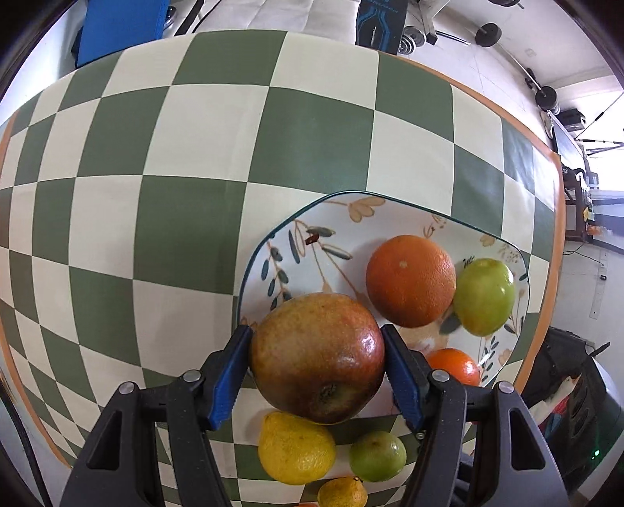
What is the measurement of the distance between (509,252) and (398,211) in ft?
0.420

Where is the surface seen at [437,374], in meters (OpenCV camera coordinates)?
(0.046, 0.043, 0.071)

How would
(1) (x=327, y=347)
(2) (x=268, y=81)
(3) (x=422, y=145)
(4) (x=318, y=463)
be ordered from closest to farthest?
(1) (x=327, y=347)
(4) (x=318, y=463)
(2) (x=268, y=81)
(3) (x=422, y=145)

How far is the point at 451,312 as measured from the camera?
172 millimetres

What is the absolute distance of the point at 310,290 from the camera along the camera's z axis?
148 mm

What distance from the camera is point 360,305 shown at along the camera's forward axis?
0.103 metres

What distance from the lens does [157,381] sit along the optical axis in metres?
0.144

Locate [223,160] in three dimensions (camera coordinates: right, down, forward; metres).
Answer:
(-0.057, -0.060, 0.139)

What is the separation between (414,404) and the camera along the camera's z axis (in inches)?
2.45

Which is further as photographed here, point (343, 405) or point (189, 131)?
point (189, 131)

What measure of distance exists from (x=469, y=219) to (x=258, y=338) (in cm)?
19.1

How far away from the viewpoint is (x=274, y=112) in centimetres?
14.1

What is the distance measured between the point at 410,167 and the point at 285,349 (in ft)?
0.498

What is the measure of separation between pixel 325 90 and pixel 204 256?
0.144 m

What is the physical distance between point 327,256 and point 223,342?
0.306 feet

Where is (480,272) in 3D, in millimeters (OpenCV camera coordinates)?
(117, 11, 136)

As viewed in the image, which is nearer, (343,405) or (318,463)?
(343,405)

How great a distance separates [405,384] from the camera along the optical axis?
74 millimetres

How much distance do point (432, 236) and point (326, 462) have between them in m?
0.178

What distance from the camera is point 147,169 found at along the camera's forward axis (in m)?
0.130

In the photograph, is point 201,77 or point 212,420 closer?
point 212,420

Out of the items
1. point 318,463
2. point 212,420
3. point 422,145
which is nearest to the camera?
point 212,420

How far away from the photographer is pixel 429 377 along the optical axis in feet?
0.229
